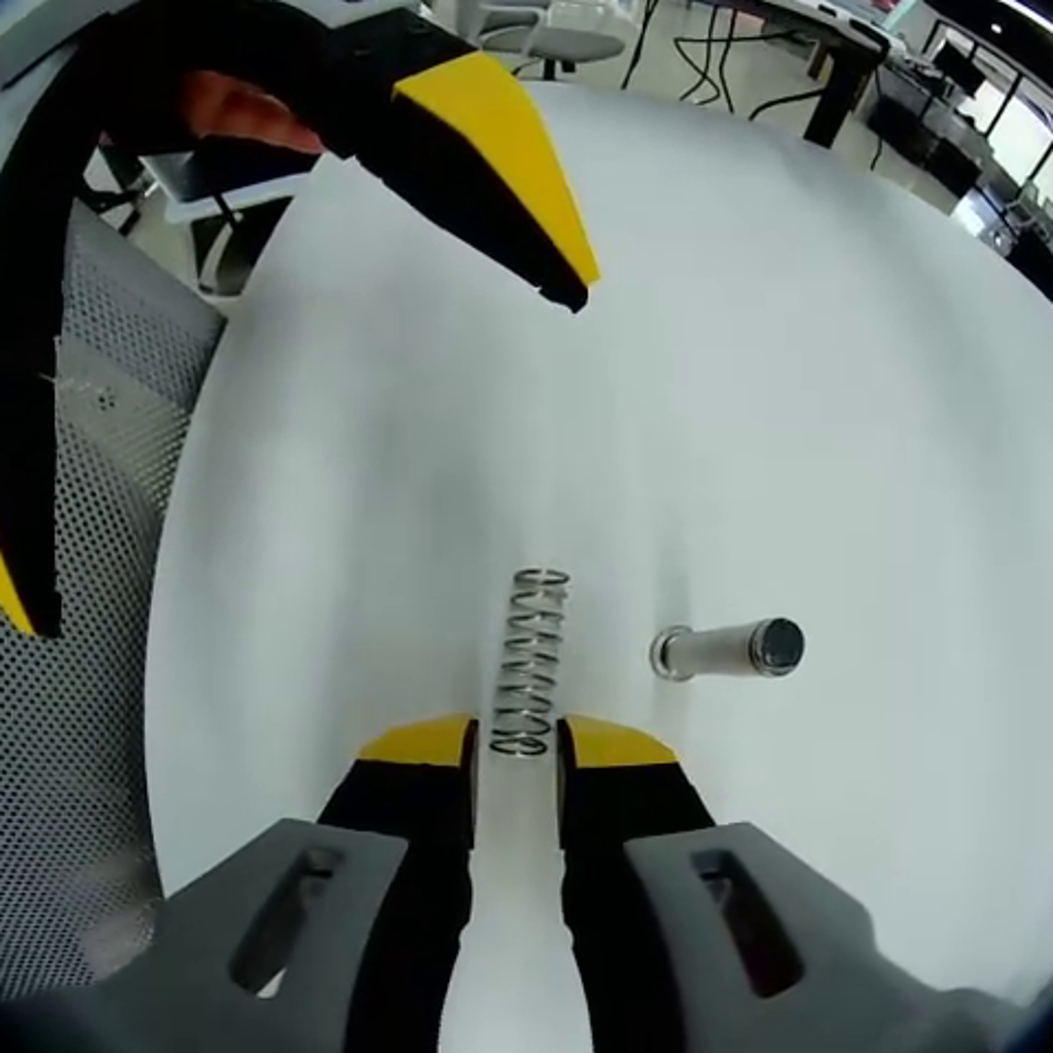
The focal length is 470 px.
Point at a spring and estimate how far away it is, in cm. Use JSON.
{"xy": [523, 703], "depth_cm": 12.1}
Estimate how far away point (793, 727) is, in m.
0.119
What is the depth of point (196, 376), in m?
0.163
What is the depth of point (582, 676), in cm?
12.7
